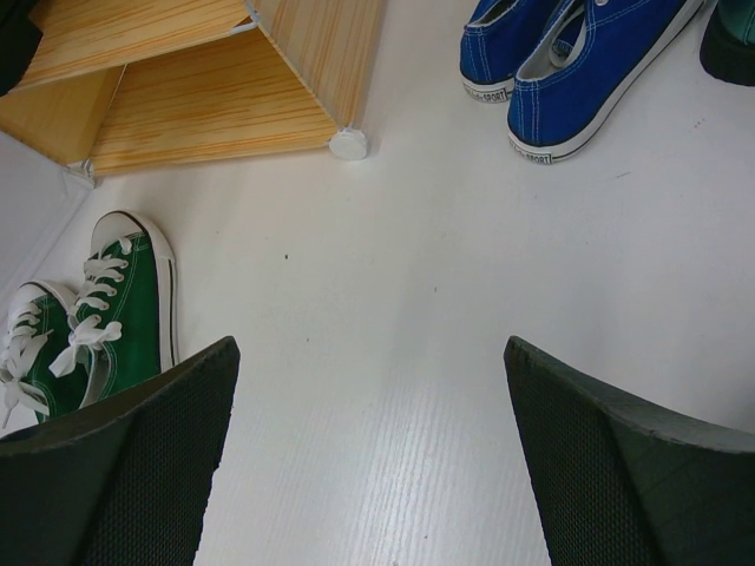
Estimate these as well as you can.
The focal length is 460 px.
Is the green sneaker near [122, 318] the wrong answer to 'which is more to the right in this image, the green sneaker near [122, 318] or the blue sneaker near [564, 97]?'
=> yes
Viewed upside down, would the green sneaker near [122, 318] look lower in the photo than the blue sneaker near [564, 97]?
=> no
If you crop this photo a little at a time from the top edge, which of the blue sneaker near [564, 97] or the green sneaker near [122, 318] gets cut off first?
=> the blue sneaker
If the green sneaker near [122, 318] were turned to face the blue sneaker near [564, 97], would it be facing to the right or left in the photo?
=> right
